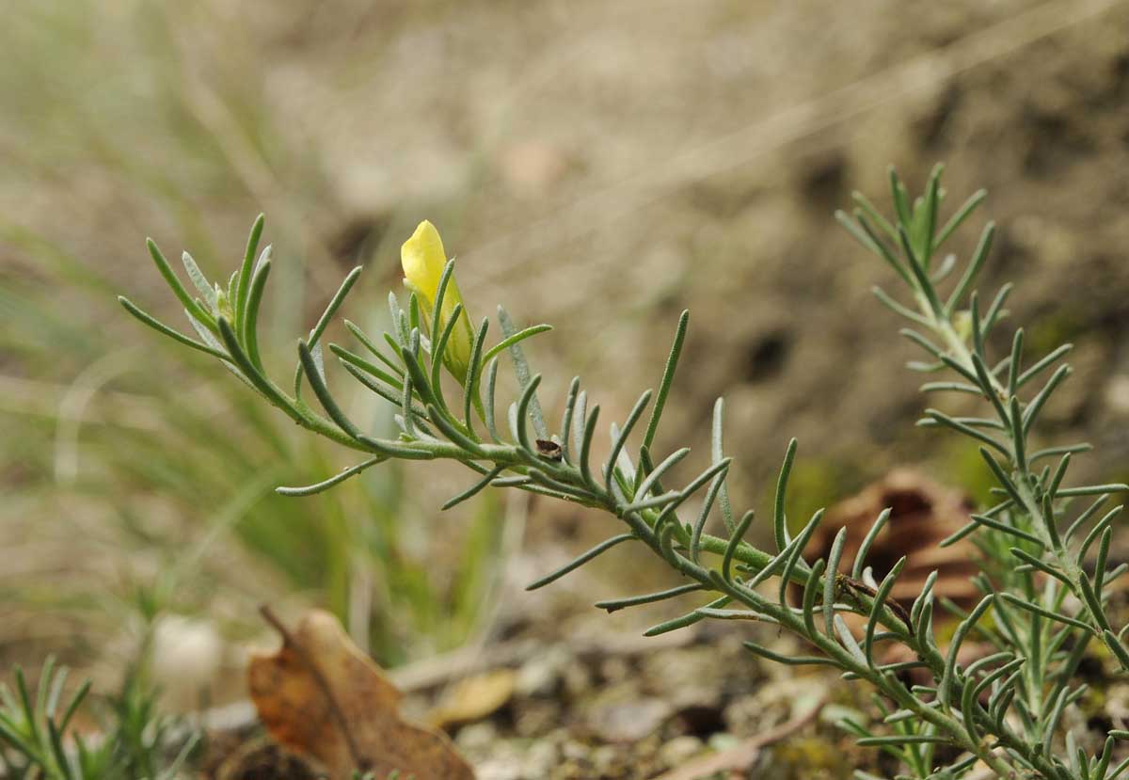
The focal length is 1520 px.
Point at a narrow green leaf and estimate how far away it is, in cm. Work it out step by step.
Location: (580, 560)
Endpoints: (526, 589), (633, 534)
Size in pixels = √((633 - 526)² + (589 - 534)²) = 120 px
Physical size ≈ 1.4 cm
Distance = focal length · physical size / size in pixels = 1520 · 1.4 / 120 = 17.7 cm
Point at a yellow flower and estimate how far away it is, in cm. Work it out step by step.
Location: (427, 287)
Endpoints: (416, 228), (465, 380)
Size in pixels = √((465 - 416)² + (380 - 228)²) = 160 px
Physical size ≈ 1.9 cm
Distance = focal length · physical size / size in pixels = 1520 · 1.9 / 160 = 18.1 cm
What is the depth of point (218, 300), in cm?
18.1
